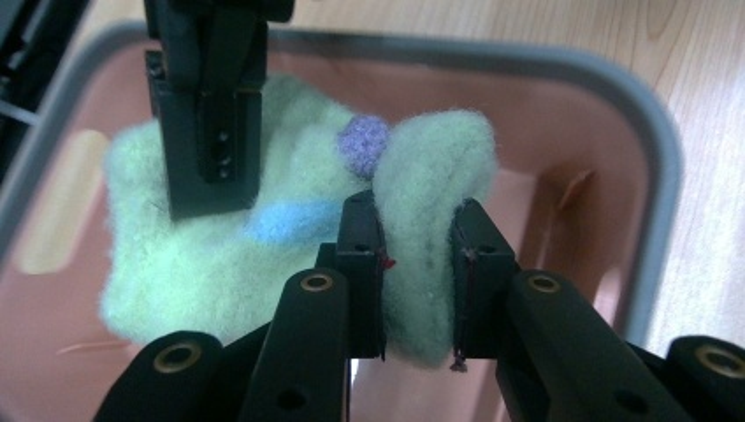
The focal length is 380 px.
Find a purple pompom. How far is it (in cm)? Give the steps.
Position in the image: (362, 136)
Endpoints: (349, 167), (373, 116)
Span in the image = √((373 − 349)² + (167 − 116)²) = 56 px
Actual span ≈ 1.6 cm
Distance from the camera = focal length × actual span ÷ span in the image = 380 × 1.6 ÷ 56 = 10.9 cm
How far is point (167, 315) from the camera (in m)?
0.08
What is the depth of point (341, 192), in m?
0.10
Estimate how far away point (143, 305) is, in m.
0.09
